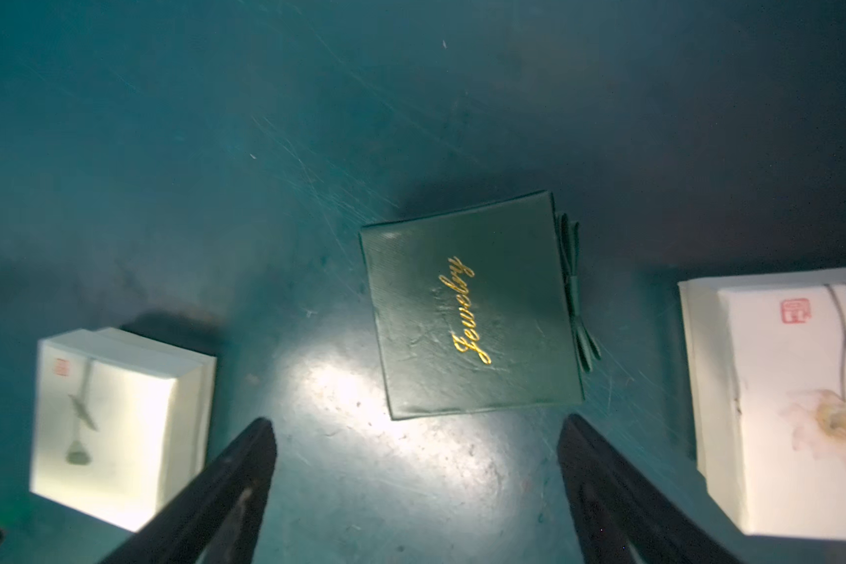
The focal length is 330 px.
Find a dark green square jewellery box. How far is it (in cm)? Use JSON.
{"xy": [486, 342], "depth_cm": 14.4}
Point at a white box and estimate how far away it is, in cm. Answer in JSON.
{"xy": [124, 389], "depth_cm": 18.1}
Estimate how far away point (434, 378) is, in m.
0.149
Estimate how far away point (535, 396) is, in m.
0.141
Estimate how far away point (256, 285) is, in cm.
20.6
